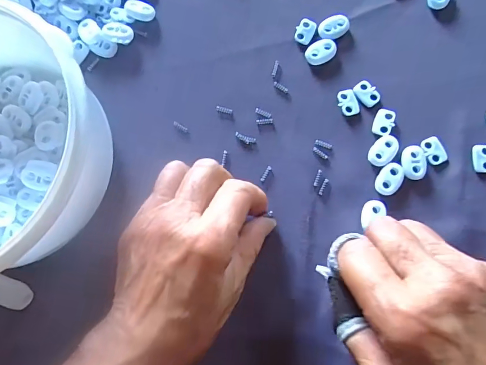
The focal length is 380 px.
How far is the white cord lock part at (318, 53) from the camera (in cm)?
27.1
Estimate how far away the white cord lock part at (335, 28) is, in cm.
27.4
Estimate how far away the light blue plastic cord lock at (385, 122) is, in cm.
26.1
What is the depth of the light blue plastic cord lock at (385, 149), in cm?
25.6
